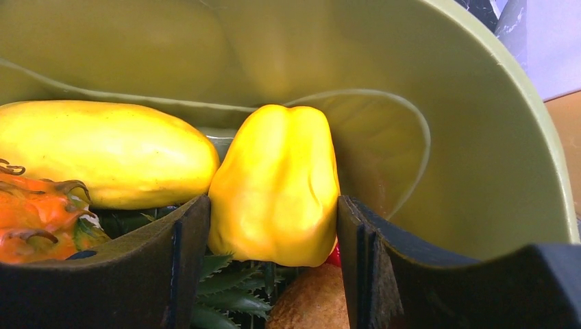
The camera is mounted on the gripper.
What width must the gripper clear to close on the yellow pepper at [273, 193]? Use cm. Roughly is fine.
6cm or so.
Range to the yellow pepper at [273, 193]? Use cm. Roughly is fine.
Approximately 14cm.
